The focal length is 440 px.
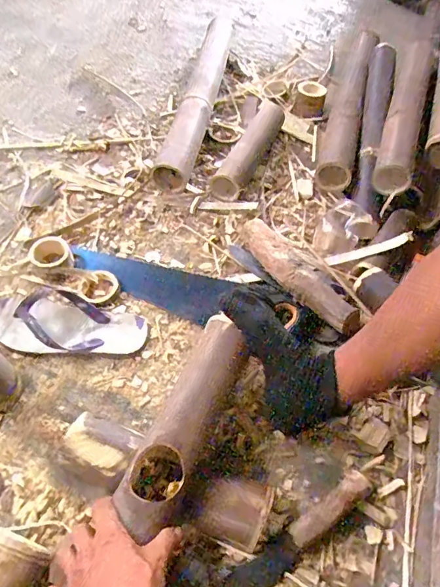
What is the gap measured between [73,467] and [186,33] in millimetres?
1133

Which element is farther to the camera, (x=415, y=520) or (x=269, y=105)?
(x=269, y=105)

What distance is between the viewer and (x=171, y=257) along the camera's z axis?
82.0 centimetres

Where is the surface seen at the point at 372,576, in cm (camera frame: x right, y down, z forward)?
(19.2, 35.5, 55.0)

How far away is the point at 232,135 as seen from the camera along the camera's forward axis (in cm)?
102.8

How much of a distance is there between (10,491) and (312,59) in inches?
48.95

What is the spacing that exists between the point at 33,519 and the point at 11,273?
39.3 centimetres

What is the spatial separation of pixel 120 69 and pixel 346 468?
111.7cm

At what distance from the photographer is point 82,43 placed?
1203 millimetres

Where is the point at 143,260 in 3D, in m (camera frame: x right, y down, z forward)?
(-0.141, -0.061, 0.813)

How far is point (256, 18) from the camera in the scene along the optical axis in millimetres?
1361

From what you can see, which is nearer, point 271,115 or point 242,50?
point 271,115

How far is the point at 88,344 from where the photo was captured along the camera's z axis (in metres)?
0.69

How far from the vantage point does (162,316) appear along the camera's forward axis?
0.75 m

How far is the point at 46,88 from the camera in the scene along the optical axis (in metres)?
1.05

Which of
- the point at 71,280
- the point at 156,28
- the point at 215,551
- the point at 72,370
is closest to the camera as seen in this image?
the point at 215,551

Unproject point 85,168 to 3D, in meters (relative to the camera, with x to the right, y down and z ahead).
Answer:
(-0.284, -0.263, 0.926)

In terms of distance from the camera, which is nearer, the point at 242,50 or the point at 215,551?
the point at 215,551

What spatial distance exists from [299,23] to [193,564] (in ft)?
4.71

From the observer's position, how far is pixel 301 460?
0.63 m

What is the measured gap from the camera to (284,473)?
0.62 m

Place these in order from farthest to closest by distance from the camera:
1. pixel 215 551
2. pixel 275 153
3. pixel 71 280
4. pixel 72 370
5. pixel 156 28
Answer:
pixel 156 28 > pixel 275 153 > pixel 71 280 > pixel 72 370 > pixel 215 551

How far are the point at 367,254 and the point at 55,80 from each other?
2.773 ft
